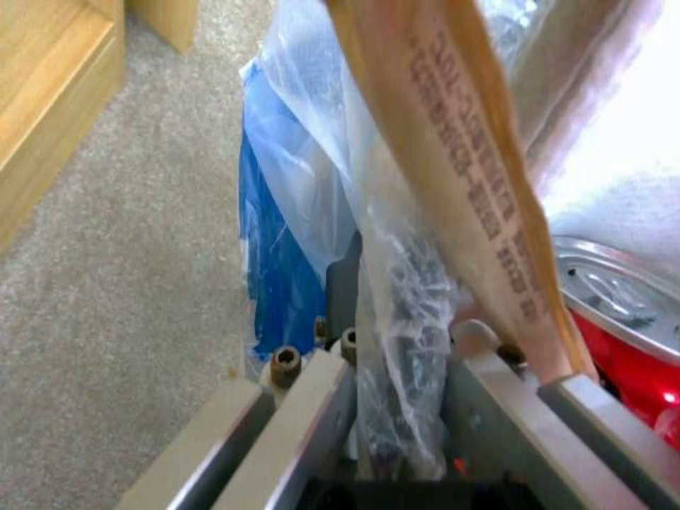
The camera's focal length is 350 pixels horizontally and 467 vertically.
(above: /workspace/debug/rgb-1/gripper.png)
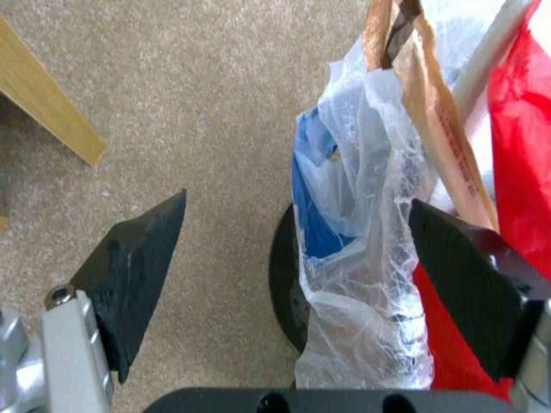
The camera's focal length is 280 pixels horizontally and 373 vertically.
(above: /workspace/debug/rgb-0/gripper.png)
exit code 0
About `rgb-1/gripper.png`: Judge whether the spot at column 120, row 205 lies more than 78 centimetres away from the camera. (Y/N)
N
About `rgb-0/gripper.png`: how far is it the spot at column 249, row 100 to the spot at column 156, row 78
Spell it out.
Twelve centimetres
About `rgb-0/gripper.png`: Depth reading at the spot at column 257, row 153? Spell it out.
Thirty-eight centimetres
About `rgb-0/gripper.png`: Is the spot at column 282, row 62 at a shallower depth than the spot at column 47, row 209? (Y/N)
N
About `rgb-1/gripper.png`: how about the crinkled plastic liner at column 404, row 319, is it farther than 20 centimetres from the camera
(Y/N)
N
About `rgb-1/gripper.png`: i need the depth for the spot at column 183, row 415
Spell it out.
Thirty-nine centimetres
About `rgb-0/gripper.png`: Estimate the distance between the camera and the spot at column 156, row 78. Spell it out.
Thirty-five centimetres
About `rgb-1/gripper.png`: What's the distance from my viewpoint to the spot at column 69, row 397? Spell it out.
Thirty-five centimetres
